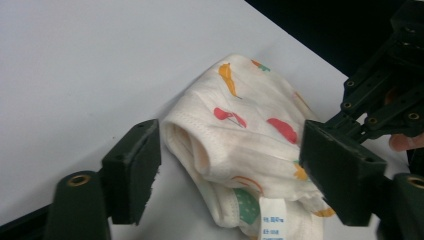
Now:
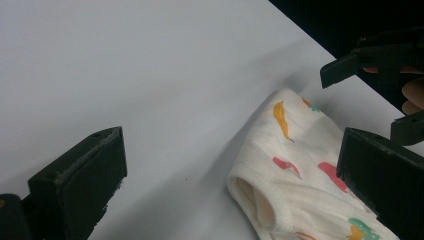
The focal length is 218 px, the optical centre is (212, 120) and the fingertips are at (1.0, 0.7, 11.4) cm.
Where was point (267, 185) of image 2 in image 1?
[202, 128]
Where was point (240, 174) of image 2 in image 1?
[172, 119]
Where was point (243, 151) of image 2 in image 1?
[181, 100]
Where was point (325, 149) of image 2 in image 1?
[276, 107]
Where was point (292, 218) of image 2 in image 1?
[229, 161]
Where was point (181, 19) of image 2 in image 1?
out of view
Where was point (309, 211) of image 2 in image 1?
[249, 153]
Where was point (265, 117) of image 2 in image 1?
[209, 74]
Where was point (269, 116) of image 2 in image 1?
[213, 73]
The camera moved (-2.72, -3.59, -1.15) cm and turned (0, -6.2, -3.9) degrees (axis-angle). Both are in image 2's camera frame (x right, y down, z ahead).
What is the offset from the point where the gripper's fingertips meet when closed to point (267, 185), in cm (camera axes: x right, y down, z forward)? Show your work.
Match in image 1: (202, 128)
Lens distortion: small
Corrected for the turn = (202, 128) rotated by (0, 6.2, 3.9) degrees = (225, 128)
Disparity in y = 128 - 185 = -57 px
Pixels from centre = 128 - 120 = 8 px
Depth = (focal length * move down - pixels from centre * move ahead) / disparity = (218 * (-3.59) - 8 * (-1.15)) / (-57) = (-782.62 - (-9.2)) / (-57) = -773.42 / (-57) = 13.6 cm
Right of the camera = (x - centre x) * depth / focal length = (267 - 212) * 13.6 / 218 = 3.4 cm
Down from the camera = (y - centre y) * depth / focal length = (185 - 120) * 13.6 / 218 = 4.1 cm
From the fingertips = (right, down, depth) - fingertips = (3.4, 4.1, 13.6) - (1.0, 0.7, 11.4) = (2.4, 3.4, 2.2) cm
Would closing now pinch that exact spot? no
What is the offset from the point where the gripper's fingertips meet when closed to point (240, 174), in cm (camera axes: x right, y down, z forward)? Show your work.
Match in image 1: (172, 119)
Lens distortion: small
Corrected for the turn = (172, 119) rotated by (0, 6.2, 3.9) degrees = (196, 117)
Disparity in y = 117 - 174 = -57 px
Pixels from centre = 117 - 120 = -3 px
Depth = (focal length * move down - pixels from centre * move ahead) / disparity = (218 * (-3.59) - (-3) * (-1.15)) / (-57) = (-782.62 - 3.45) / (-57) = -786.07 / (-57) = 13.8 cm
Right of the camera = (x - centre x) * depth / focal length = (240 - 212) * 13.8 / 218 = 1.8 cm
Down from the camera = (y - centre y) * depth / focal length = (174 - 120) * 13.8 / 218 = 3.4 cm
From the fingertips = (right, down, depth) - fingertips = (1.8, 3.4, 13.8) - (1.0, 0.7, 11.4) = (0.8, 2.7, 2.4) cm
Would closing now pinch that exact spot? no
